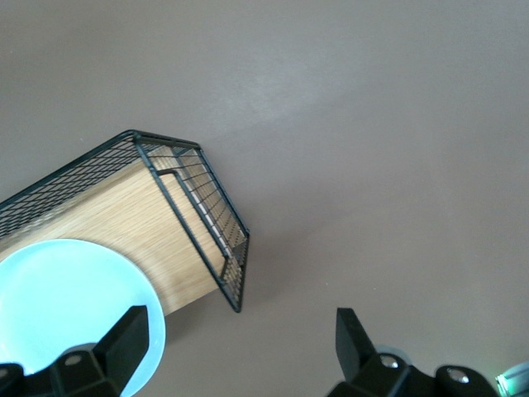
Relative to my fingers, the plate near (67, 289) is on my left.
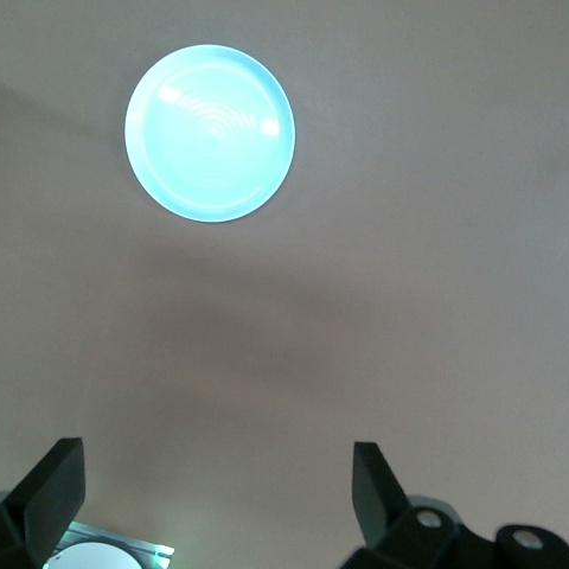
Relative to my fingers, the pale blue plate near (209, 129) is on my left.
